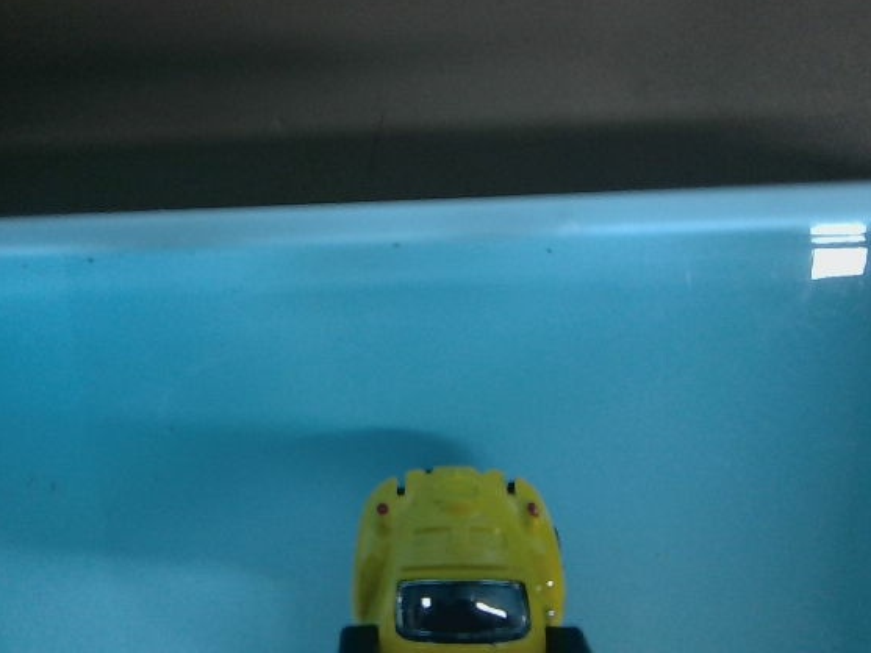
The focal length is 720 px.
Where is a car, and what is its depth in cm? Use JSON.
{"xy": [460, 555], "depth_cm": 12.9}
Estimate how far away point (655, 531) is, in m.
0.184
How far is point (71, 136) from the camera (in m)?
0.184
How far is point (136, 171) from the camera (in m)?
0.184
